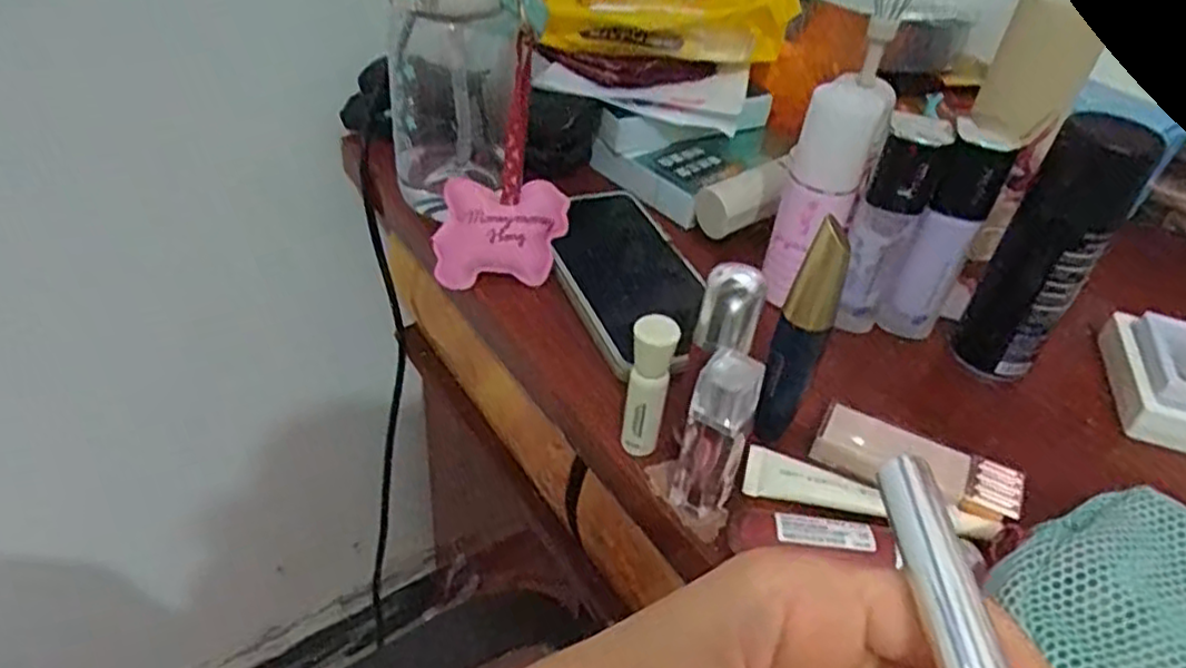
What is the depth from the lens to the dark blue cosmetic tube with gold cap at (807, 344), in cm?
32.9
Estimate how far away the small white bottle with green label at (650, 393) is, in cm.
33.6
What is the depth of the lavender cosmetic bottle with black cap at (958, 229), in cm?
40.1
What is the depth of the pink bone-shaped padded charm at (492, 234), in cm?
44.6
